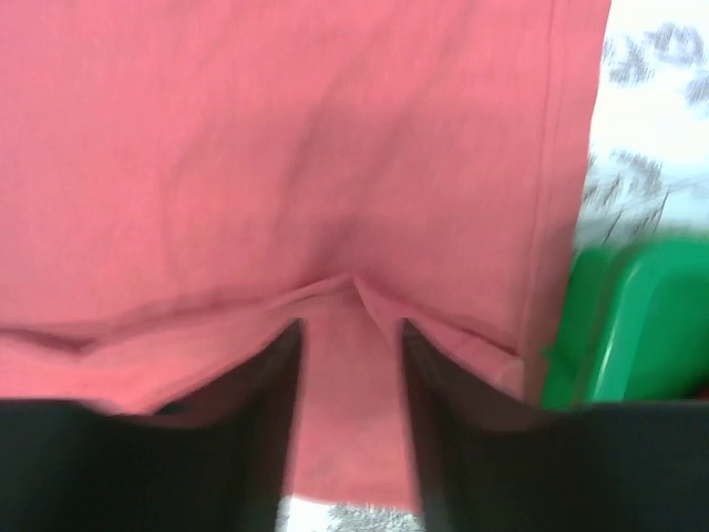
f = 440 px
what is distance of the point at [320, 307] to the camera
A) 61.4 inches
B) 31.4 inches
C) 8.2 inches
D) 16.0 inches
C
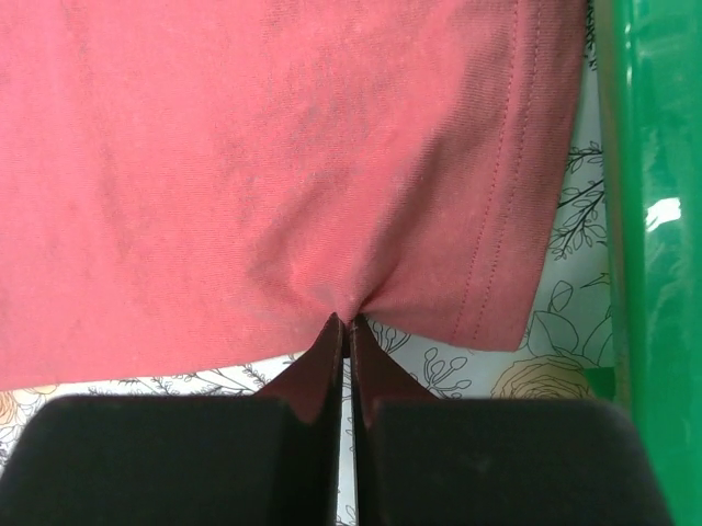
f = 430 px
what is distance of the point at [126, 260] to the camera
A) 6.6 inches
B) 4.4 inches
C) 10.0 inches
A
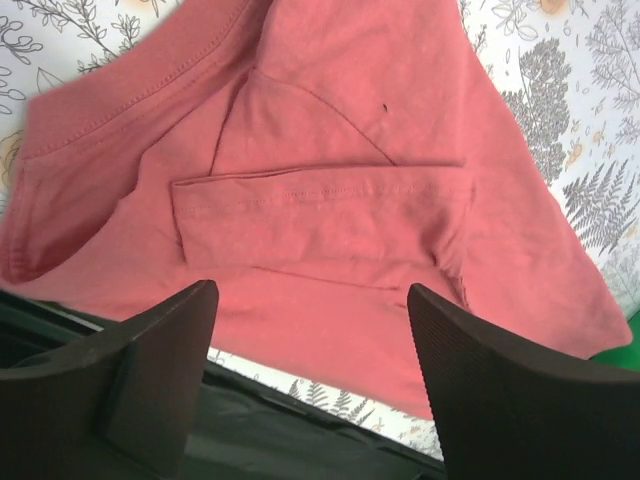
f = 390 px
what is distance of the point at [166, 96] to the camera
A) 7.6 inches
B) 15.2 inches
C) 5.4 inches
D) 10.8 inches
A
